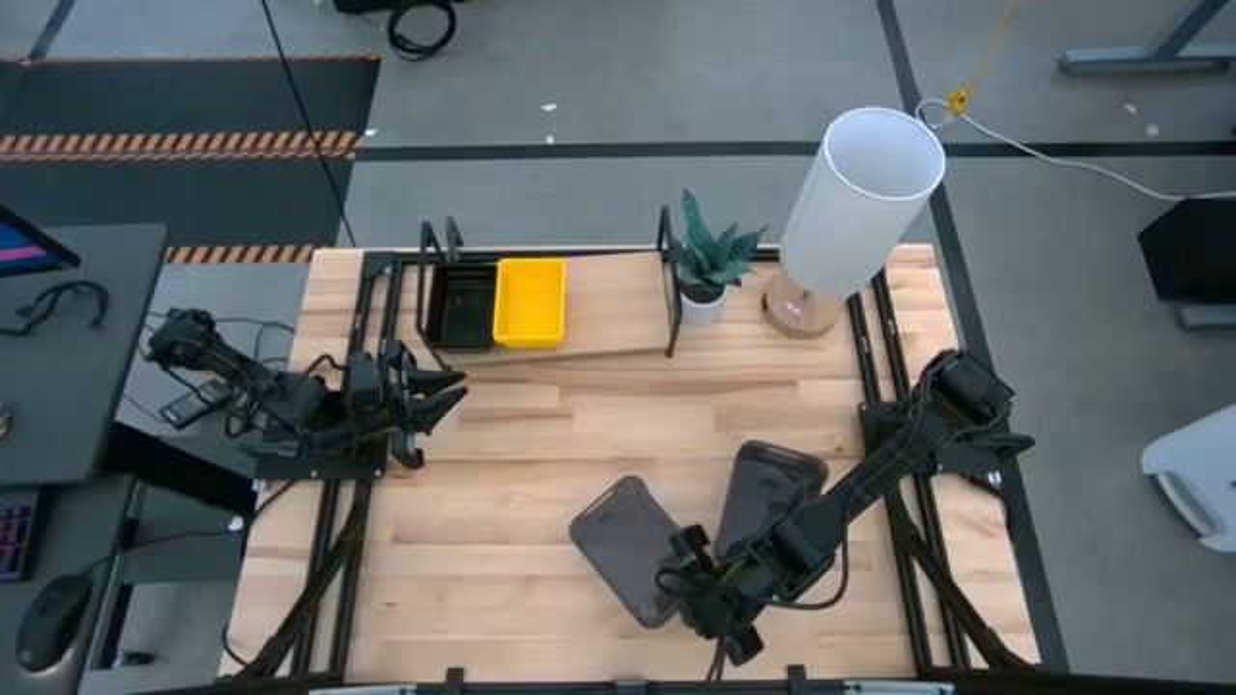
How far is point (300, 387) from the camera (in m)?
0.73
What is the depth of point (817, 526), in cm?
68.9
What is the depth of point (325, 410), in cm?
75.4
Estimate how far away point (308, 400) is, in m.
0.72
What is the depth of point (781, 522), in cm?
70.5
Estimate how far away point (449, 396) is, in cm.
79.2
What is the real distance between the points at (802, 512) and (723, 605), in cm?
13.6
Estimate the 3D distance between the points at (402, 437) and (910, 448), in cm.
57.6
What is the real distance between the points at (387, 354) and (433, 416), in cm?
10.7
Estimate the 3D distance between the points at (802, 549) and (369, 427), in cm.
54.9
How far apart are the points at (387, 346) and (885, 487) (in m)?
0.64
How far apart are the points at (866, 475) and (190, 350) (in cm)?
87.4
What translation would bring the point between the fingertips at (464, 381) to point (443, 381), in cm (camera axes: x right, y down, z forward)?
-3.1, 0.1, 1.0
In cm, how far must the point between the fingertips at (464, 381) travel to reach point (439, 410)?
4.9
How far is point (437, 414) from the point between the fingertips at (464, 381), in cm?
5.5
